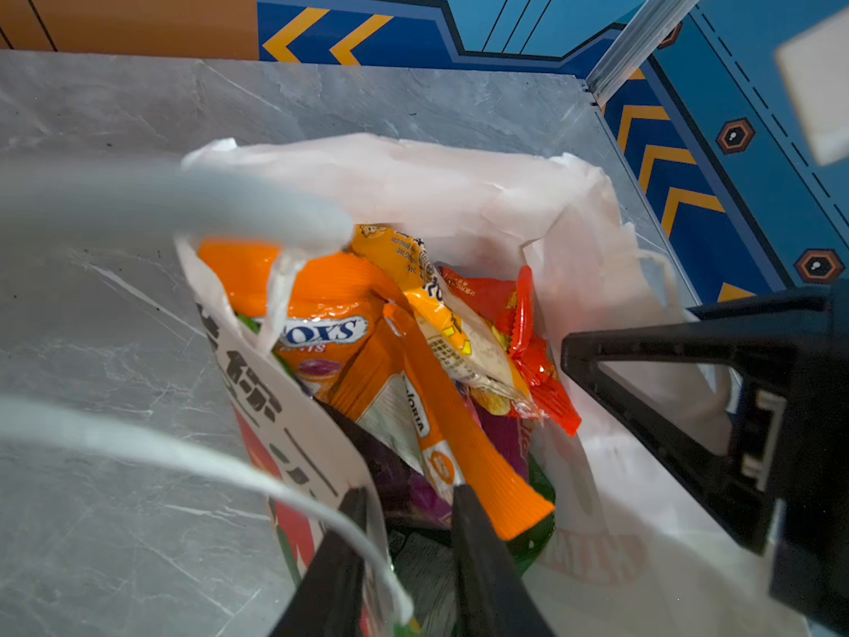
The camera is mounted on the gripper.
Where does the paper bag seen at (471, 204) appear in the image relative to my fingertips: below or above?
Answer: Above.
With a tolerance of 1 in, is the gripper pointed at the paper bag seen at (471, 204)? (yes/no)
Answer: No.
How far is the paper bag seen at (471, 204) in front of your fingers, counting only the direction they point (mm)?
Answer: Approximately 102 mm.
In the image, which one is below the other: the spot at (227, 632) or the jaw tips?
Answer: The spot at (227, 632).
